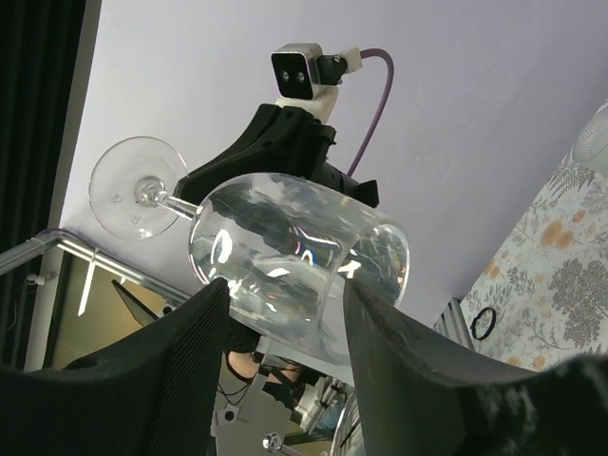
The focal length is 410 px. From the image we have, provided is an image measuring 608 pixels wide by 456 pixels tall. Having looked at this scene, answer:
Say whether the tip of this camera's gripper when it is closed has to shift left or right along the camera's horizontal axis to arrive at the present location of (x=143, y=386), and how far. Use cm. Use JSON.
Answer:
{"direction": "left", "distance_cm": 1.8}

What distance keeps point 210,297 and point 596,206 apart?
0.631 meters

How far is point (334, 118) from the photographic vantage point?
808 mm

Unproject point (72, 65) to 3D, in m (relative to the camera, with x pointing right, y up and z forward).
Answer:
(-1.365, 0.960, 2.360)

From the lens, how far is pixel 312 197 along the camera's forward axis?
186mm

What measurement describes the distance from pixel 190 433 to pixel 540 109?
0.827 m

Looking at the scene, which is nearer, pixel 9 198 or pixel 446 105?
pixel 446 105

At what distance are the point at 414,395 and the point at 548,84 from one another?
2.692ft

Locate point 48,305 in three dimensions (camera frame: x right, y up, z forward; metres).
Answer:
(-1.950, -0.591, 3.036)

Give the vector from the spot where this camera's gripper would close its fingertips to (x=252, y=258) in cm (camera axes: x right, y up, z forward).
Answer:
(-1.7, 0.6, 3.7)

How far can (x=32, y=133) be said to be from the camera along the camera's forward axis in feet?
7.521

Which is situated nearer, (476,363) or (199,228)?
(476,363)

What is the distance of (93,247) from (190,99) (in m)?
0.459

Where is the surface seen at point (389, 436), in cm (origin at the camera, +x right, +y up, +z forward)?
(1.7, -4.2, 8.2)

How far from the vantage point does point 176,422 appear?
77 mm

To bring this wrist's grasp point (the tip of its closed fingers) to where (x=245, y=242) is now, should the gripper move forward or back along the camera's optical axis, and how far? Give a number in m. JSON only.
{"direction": "forward", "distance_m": 0.039}

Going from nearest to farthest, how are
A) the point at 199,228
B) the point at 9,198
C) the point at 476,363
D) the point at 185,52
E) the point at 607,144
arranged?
the point at 476,363, the point at 199,228, the point at 607,144, the point at 185,52, the point at 9,198

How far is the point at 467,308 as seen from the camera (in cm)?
80.7

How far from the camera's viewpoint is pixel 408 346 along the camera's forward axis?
84 mm

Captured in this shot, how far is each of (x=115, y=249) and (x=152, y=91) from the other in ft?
1.322

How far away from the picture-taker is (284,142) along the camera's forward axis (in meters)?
0.332

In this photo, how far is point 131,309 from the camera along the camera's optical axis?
93.9cm

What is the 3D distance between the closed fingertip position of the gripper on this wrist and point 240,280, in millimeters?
45

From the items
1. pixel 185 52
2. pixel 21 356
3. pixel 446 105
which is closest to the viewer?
pixel 446 105

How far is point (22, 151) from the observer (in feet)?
7.485

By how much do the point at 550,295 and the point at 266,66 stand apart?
62.4 centimetres

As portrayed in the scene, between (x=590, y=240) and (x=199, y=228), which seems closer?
(x=199, y=228)
